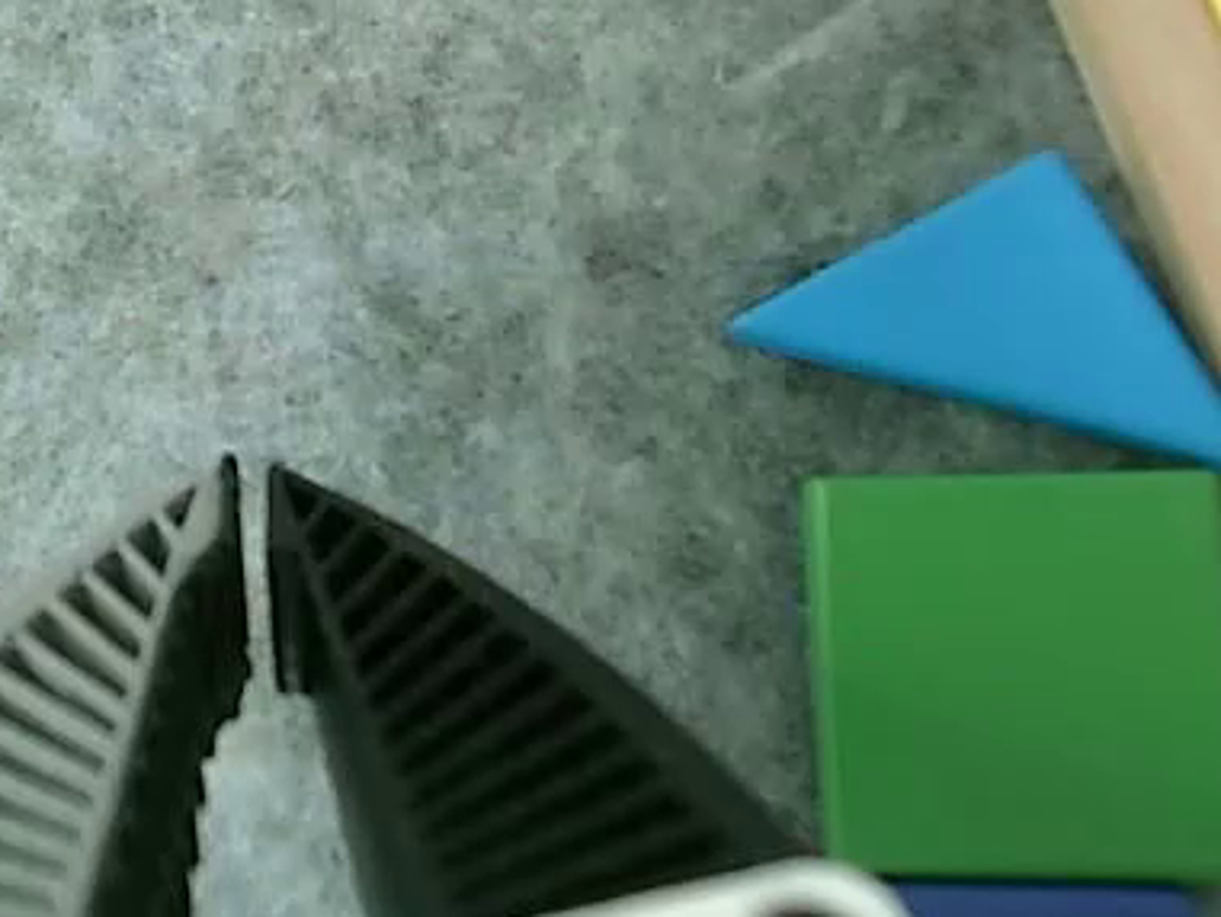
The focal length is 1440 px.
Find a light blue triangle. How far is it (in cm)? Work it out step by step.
Location: (1007, 325)
Edges: (994, 406), (1061, 154)
Size in the image = √((1061 − 994)² + (406 − 154)²) = 261 px
Actual size ≈ 2.4 cm
Distance = focal length × actual size / size in the image = 1440 × 2.4 / 261 = 13.2 cm
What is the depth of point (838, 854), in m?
0.127
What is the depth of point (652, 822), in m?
0.086
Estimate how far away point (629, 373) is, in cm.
14.7
